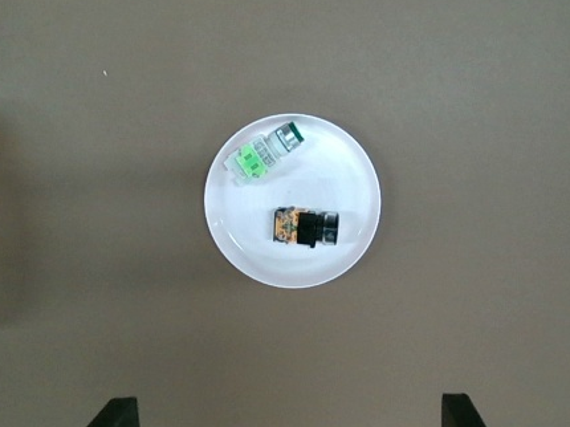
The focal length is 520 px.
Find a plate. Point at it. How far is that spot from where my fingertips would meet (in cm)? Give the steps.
Where the fingertips would meet: pixel (290, 405), depth ~ 16.4 cm
Plate: pixel (328, 175), depth ~ 54.7 cm
Ahead = object depth - fingertip depth = 54.7 - 16.4 = 38.3 cm
Right of the fingertips ~ 1.5 cm
Down from the fingertips ~ -10.5 cm
Distance = sqrt(ahead**2 + right**2 + down**2) = sqrt(38.3**2 + 1.5**2 + (-10.5)**2) = 39.7 cm
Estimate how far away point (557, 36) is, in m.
0.519
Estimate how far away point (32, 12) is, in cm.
52.3
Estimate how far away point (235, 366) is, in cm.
58.8
